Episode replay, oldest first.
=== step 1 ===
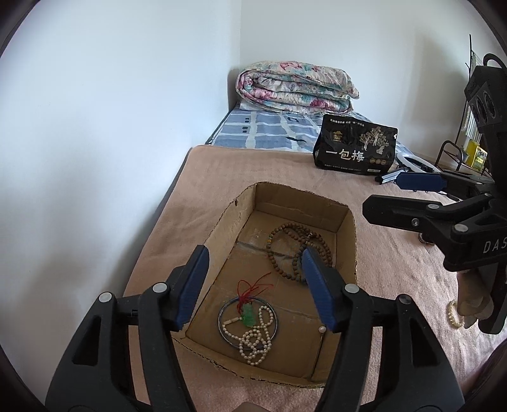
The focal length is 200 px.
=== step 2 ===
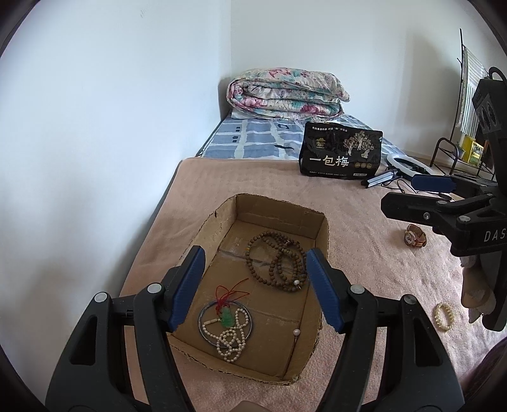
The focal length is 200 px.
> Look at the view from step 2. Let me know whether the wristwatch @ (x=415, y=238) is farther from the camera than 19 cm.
yes
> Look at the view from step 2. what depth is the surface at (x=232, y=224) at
about 35.7 cm
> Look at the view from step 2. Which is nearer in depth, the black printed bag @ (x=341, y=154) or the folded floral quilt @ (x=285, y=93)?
the black printed bag
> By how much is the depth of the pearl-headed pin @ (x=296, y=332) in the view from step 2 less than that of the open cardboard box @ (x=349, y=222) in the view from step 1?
7.2 cm
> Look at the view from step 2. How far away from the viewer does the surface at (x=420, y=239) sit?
about 31.7 cm
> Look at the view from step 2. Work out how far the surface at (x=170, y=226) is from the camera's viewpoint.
about 36.1 cm
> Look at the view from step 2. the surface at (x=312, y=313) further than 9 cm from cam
yes
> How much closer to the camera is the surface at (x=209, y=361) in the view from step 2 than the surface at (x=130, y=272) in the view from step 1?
10.7 cm
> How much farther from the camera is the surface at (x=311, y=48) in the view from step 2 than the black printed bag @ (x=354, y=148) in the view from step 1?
72.0 cm
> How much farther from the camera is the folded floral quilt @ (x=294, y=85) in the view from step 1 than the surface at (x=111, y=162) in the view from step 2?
71.4 cm
